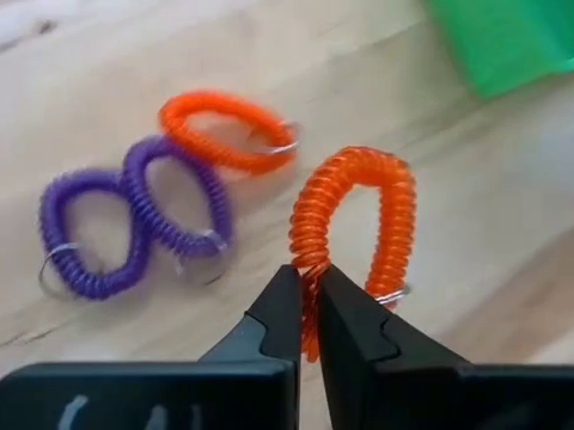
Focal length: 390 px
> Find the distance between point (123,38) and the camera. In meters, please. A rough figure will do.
About 0.19 meters.
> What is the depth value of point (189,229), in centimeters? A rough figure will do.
About 18 centimeters.
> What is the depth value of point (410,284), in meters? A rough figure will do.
About 0.19 meters.
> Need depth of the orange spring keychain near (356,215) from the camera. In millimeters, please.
About 196 millimeters.
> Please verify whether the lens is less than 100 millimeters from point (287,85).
No.
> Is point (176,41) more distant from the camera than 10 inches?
No.
